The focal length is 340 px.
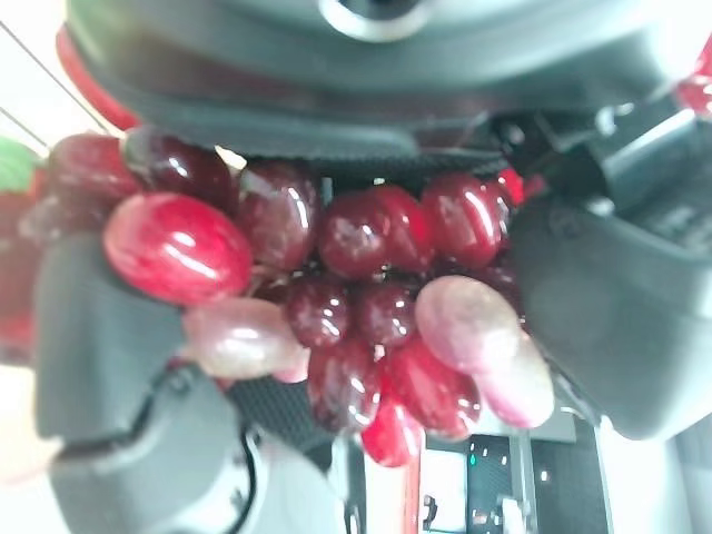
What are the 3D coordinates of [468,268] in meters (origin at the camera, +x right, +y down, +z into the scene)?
(0.026, -0.002, 0.090)

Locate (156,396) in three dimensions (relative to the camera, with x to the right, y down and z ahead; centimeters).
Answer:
(-4.8, 2.7, 7.4)

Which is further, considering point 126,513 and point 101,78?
point 126,513

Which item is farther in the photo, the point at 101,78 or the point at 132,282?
the point at 132,282

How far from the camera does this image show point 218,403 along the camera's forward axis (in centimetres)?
9.1

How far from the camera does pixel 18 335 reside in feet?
0.315

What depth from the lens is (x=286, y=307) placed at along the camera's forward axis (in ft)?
0.341

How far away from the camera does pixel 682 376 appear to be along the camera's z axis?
0.180 feet

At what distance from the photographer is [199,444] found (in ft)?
0.269

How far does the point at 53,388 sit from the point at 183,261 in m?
0.034

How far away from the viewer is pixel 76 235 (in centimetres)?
7.3

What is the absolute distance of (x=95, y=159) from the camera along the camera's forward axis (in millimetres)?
83

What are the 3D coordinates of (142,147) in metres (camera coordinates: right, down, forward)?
(-0.053, -0.029, 0.078)

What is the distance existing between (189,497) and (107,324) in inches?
1.78

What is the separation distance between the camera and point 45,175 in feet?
0.298

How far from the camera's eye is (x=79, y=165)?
84mm

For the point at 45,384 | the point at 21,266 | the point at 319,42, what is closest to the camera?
the point at 319,42

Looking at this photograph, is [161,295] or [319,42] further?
[161,295]

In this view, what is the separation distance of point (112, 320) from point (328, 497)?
0.105 metres

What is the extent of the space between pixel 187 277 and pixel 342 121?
4.8cm

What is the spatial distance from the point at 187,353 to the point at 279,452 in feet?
0.145

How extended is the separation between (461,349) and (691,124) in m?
0.054

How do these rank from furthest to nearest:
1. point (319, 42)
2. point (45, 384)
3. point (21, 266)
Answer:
point (21, 266), point (45, 384), point (319, 42)
